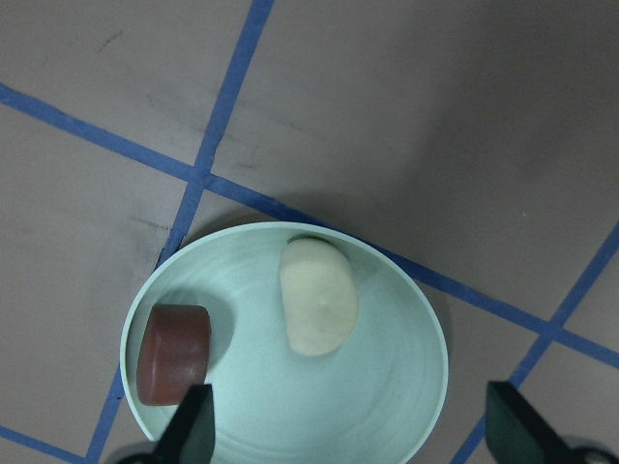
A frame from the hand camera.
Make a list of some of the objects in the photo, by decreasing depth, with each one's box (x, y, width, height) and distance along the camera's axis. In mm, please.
1. light green plate: [121, 222, 327, 242], 299 mm
2. dark red block: [136, 304, 75, 101], 248 mm
3. cream oblong object: [280, 238, 79, 118], 237 mm

